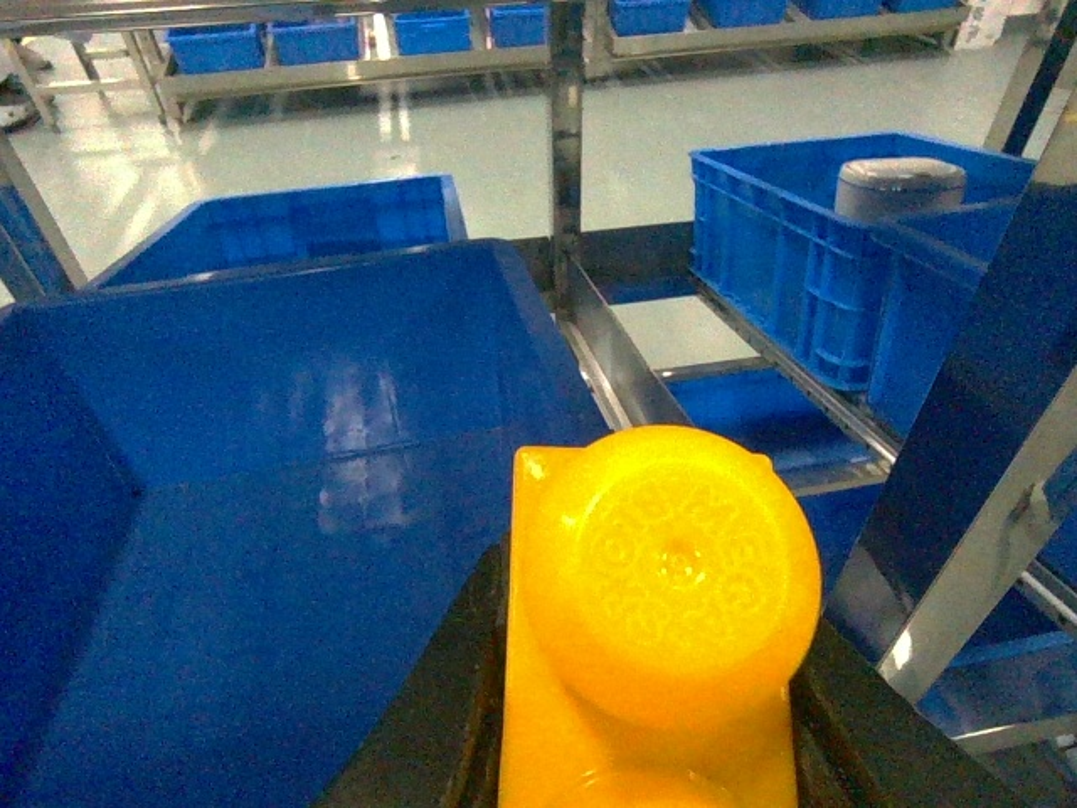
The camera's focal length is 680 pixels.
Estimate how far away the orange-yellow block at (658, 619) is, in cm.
6.9
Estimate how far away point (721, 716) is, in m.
0.065
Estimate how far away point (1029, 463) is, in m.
0.194
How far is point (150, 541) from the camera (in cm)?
50.4
